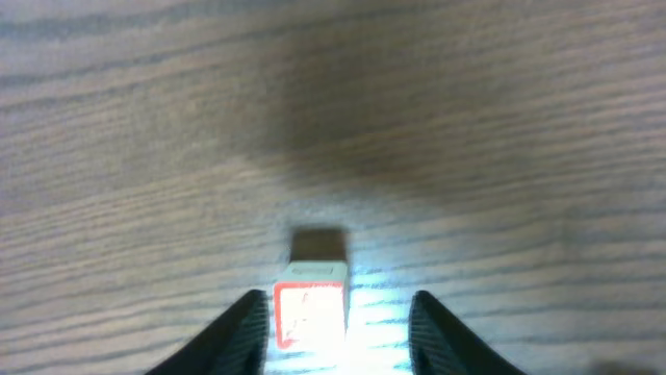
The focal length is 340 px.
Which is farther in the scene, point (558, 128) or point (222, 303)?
point (222, 303)

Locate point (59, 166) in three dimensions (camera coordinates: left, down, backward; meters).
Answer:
(0.148, -0.012, -0.180)

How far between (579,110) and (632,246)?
0.069 m

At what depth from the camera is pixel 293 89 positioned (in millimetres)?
166

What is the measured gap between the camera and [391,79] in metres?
0.162

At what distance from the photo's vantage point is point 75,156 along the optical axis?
0.179 m

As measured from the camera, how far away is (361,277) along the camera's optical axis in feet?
0.555

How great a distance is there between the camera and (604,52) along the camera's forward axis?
15.3 centimetres

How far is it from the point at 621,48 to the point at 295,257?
0.596 ft

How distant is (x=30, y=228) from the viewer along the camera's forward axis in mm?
184

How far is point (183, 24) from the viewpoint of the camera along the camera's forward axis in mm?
169

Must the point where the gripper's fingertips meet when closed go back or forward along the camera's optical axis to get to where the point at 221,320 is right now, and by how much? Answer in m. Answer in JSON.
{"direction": "back", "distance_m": 0.022}

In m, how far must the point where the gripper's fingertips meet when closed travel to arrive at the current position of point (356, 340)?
0.089

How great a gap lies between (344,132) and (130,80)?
11.4cm

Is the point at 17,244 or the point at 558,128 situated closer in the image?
the point at 558,128

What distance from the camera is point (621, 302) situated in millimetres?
160

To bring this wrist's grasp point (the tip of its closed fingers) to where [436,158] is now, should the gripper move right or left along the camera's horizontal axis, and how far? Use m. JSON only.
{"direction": "right", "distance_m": 0.050}

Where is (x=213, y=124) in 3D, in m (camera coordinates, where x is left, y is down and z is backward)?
(0.062, -0.032, -0.171)

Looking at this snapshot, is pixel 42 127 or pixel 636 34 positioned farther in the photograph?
pixel 42 127

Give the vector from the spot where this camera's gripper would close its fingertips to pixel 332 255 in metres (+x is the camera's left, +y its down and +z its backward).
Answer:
(0.001, 0.000, -0.075)

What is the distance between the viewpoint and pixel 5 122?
181 mm

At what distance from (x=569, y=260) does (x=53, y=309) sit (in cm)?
27.3

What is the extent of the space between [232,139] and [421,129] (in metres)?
0.094

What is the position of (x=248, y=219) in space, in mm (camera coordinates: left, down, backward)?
(45, 16, -173)

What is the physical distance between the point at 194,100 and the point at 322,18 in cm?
7.6
